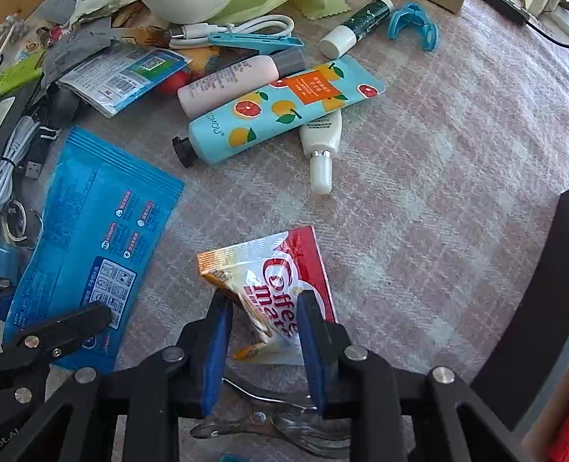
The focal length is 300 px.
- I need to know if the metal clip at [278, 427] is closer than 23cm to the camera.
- Yes
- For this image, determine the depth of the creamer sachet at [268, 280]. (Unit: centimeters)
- 11.6cm.
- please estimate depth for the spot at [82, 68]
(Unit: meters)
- It's 0.148m away.
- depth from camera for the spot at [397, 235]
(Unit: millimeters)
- Close to 131mm.
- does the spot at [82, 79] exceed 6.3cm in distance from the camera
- Yes
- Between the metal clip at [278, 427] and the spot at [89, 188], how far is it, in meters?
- Just about 0.133m.
